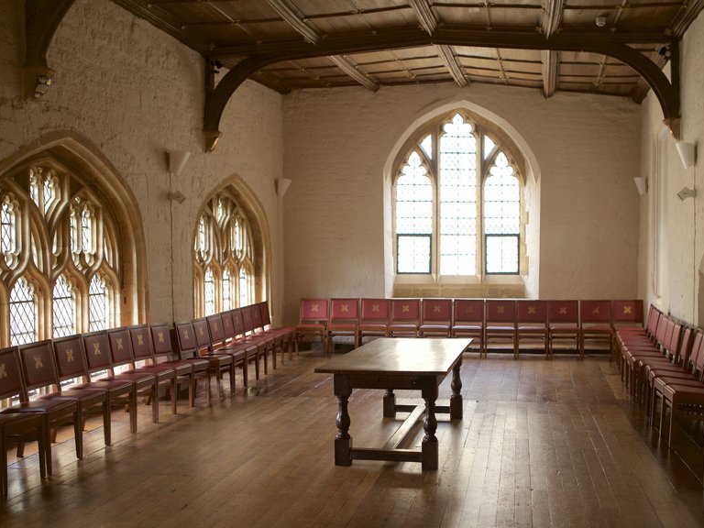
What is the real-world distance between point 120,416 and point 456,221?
7529 millimetres

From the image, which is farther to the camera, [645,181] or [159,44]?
[645,181]

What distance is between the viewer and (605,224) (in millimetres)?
12018

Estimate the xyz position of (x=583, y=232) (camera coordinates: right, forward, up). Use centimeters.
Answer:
(388, 1210, 53)

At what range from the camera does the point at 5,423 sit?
527cm

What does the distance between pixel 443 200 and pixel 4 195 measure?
817 centimetres

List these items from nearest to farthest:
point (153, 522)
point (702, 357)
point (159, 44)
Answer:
point (153, 522), point (702, 357), point (159, 44)

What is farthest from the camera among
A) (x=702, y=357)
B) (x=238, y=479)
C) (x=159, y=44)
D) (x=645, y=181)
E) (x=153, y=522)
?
(x=645, y=181)

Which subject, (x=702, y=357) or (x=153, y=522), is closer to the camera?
(x=153, y=522)

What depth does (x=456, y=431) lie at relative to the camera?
6.81 meters

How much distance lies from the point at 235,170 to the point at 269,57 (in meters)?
1.80

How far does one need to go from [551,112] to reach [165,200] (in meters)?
6.63

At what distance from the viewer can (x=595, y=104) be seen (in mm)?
11951

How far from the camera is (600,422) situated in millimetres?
7078

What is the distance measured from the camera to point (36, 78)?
646cm

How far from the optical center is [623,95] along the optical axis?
11.9 m

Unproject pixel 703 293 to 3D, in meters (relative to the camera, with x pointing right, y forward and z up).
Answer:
(3.79, 7.72, -0.32)

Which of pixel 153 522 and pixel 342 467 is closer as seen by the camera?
pixel 153 522

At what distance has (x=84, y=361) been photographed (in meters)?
6.98

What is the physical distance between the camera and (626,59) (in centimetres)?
879

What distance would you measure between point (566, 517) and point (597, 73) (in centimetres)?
796

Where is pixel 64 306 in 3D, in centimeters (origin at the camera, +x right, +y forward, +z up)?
(-293, 769, -44)

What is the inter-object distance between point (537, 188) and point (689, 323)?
15.5ft
